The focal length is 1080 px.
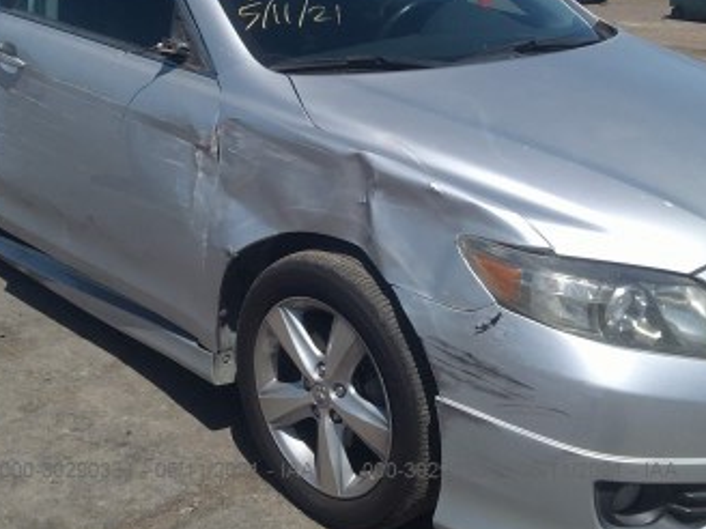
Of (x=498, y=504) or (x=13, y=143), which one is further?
(x=13, y=143)

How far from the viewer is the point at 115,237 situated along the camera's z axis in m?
3.42

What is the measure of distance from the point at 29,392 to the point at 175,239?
2.94ft

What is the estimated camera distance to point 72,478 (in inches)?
125

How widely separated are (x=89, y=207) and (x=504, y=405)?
5.58 ft

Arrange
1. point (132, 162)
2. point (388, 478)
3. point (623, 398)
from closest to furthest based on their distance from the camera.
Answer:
point (623, 398) < point (388, 478) < point (132, 162)

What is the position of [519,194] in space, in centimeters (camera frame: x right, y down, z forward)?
(38, -16, 244)

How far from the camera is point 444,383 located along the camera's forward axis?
8.16 feet

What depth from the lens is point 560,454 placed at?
233cm

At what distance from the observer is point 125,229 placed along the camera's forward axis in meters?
3.36

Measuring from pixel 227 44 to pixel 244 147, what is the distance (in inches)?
13.9

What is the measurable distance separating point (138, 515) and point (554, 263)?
4.64 ft

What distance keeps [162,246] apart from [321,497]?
0.89m

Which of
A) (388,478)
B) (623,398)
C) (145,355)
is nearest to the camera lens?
(623,398)

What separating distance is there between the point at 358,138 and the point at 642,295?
804mm

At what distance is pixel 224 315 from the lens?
313 centimetres

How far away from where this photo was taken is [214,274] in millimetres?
3084

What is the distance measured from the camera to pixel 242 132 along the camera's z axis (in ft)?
9.60

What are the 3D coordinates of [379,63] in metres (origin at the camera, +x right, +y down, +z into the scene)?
(0.08, -0.59, 3.11)

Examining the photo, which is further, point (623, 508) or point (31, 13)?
point (31, 13)

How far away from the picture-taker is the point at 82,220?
11.6ft

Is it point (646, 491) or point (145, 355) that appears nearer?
point (646, 491)

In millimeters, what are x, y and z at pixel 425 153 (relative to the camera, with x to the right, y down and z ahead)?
(173, -267, 2582)
